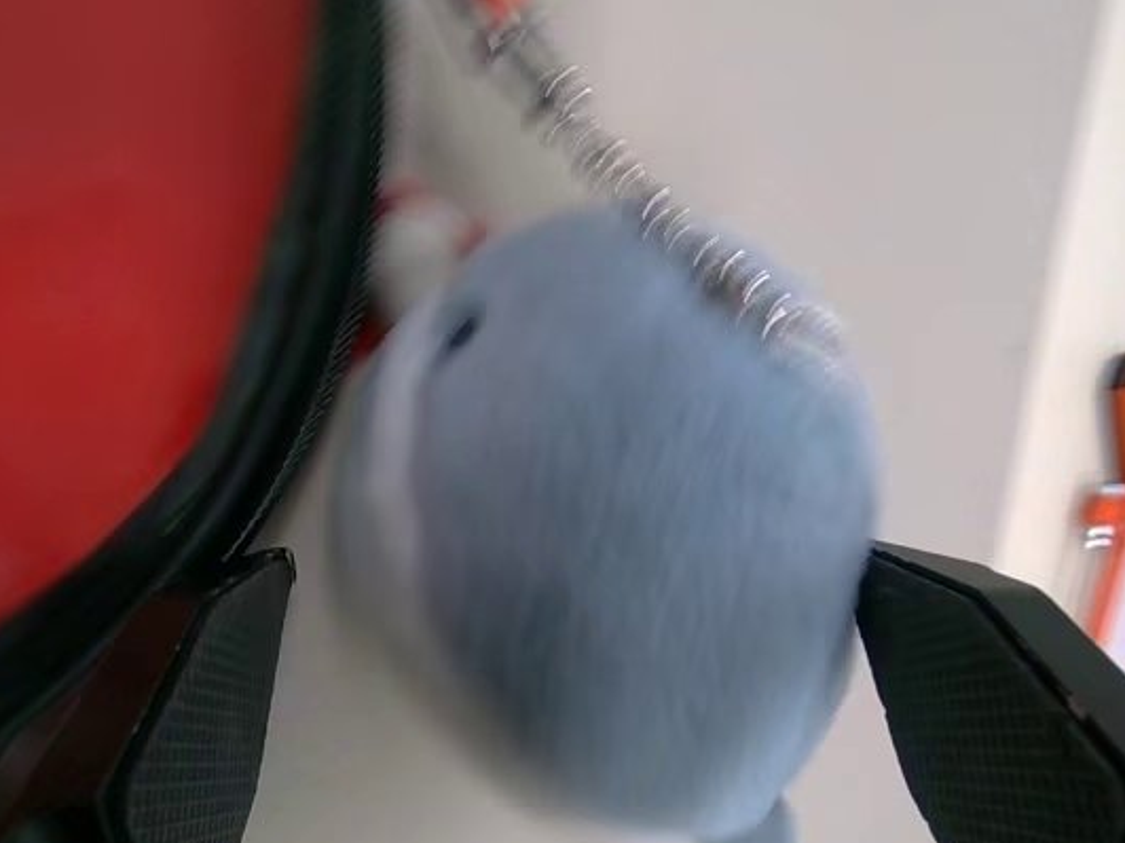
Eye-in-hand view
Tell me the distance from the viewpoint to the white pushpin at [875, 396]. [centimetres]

Not found

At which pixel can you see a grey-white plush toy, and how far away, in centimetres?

[637, 525], 8.5 centimeters

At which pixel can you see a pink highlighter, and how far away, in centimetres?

No pink highlighter in view

